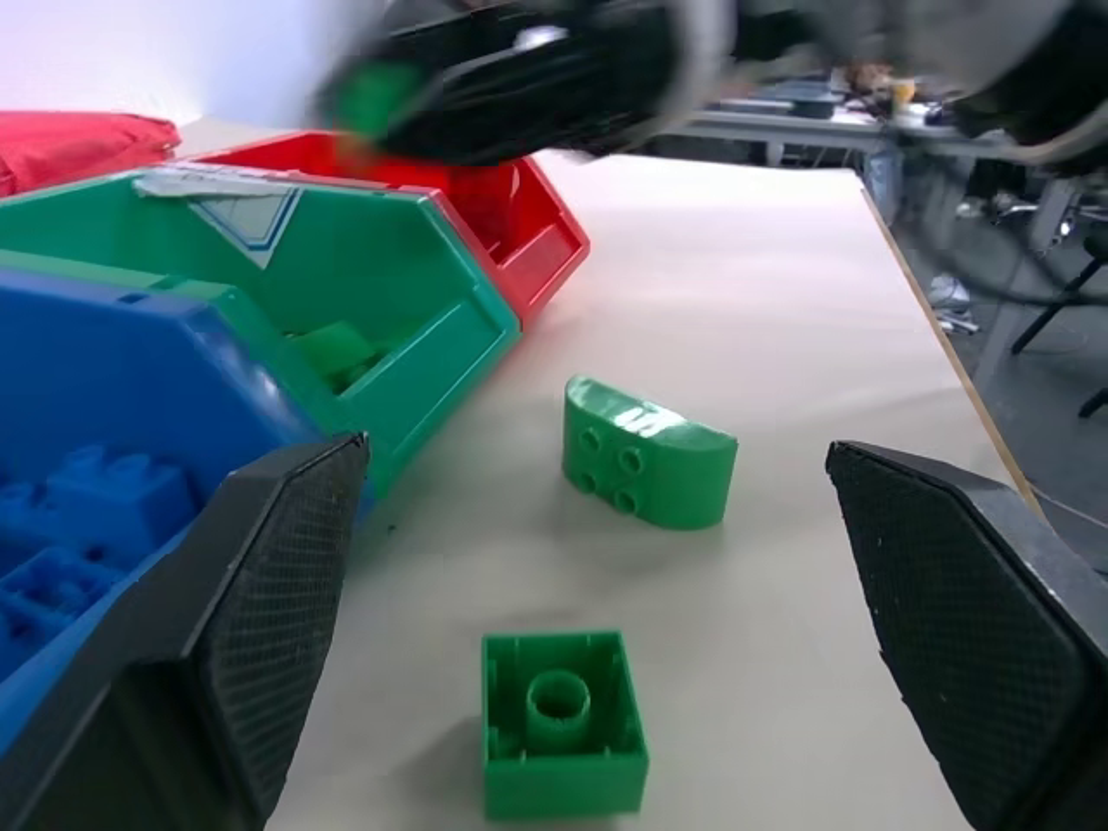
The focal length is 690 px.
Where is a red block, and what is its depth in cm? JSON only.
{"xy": [506, 208], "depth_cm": 33.3}
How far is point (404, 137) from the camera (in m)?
0.22
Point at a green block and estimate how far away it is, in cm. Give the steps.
Location: (651, 463)
Endpoints: (565, 429), (728, 493)
Apparent size = √((728 − 565)² + (493 − 429)²) = 175 px
True size ≈ 5.6 cm
Distance from the camera = focal length × true size / apparent size = 690 × 5.6 / 175 = 22.1 cm
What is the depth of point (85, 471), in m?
0.17
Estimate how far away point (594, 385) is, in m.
0.23
